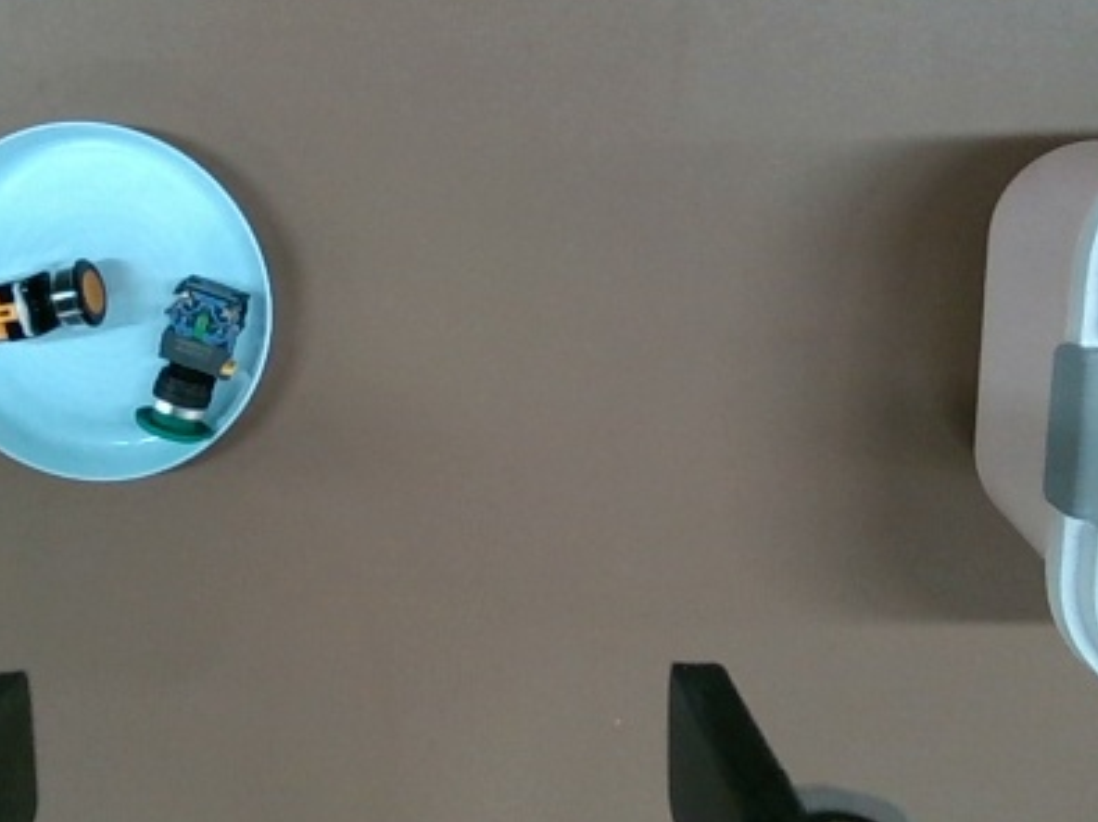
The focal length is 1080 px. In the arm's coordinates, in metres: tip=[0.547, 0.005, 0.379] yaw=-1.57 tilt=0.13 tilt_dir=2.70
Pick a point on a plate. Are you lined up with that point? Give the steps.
Plate: pixel (62, 193)
Spot straight below the gripper: (446, 250)
Offset right in the picture ≈ -0.195 m
Offset up in the picture ≈ 0.032 m
Picture right, in the arm's axes = (cos(yaw), sin(yaw)) = (cos(-1.57), sin(-1.57)) = (0.001, -1.000)
Picture up, in the arm's axes = (-sin(yaw), cos(yaw)) = (1.000, 0.001)
Move = offset right · picture right + offset up · picture up = -0.195 · (0.001, -1.000) + 0.032 · (1.000, 0.001) = (0.032, 0.195) m
Target = tip + move = (0.547, 0.005) + (0.032, 0.195) = (0.579, 0.200) m
Length of the move = √(0.032² + 0.195²) = 0.198 m
Lined up (within 0.02 m)? 0.198 ≥ 0.02, so no
